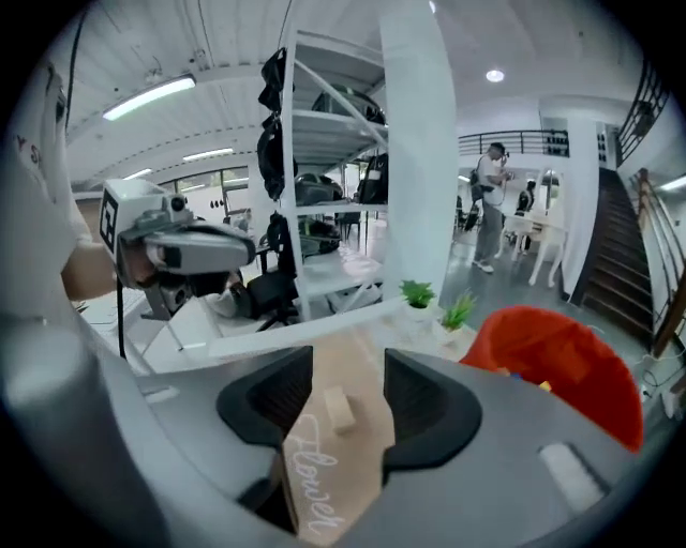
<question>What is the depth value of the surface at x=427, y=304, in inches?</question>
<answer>14.7 in</answer>
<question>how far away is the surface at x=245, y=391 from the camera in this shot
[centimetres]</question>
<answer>4.5 cm</answer>
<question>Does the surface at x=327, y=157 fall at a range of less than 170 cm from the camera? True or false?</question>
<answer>True</answer>
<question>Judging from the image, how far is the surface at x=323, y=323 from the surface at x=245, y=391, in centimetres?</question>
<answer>34.8 cm</answer>
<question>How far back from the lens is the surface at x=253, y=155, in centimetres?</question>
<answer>387.1 cm</answer>
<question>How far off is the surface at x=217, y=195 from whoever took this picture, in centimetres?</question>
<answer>395.1 cm</answer>
